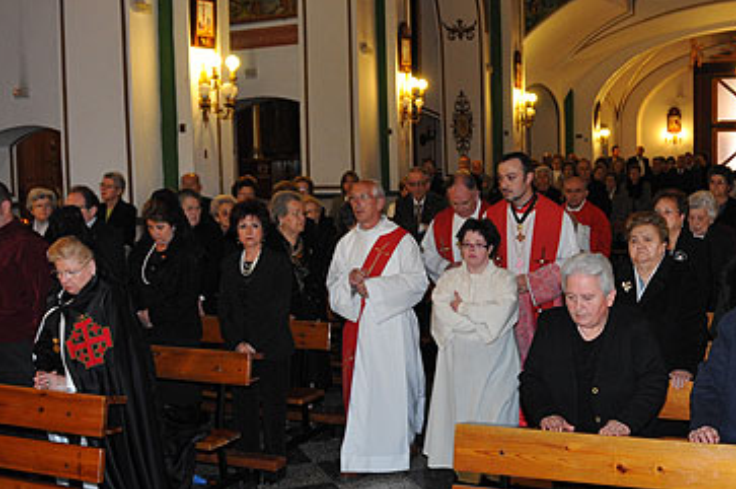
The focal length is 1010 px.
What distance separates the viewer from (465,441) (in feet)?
12.1

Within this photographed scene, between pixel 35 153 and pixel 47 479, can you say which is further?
pixel 35 153

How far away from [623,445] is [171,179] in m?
7.47

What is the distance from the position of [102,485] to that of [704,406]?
263cm

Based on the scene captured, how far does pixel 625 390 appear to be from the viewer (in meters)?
3.93

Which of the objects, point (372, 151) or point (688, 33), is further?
point (688, 33)

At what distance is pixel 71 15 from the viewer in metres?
10.2

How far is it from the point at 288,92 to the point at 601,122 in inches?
415

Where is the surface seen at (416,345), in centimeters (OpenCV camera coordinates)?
(29, 61, 603)

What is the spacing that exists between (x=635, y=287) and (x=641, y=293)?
0.06 m

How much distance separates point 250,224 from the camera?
580 cm

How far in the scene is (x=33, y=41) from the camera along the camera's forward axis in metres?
12.0

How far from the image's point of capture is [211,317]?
6810 millimetres

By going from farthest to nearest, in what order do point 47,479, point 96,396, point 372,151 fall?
point 372,151 → point 47,479 → point 96,396

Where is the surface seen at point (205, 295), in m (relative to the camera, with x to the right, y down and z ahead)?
(-1.16, 0.37, 7.40)

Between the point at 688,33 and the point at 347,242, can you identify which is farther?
the point at 688,33

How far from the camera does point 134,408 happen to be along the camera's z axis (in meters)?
4.77

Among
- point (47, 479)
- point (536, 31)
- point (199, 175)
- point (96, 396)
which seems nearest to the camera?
point (96, 396)

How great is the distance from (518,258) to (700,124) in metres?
21.6

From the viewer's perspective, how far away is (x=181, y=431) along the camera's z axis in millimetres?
5673

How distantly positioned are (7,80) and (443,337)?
8504 mm

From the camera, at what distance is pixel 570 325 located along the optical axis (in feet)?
13.3

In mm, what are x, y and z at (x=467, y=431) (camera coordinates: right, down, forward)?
(365, 684, 3670)
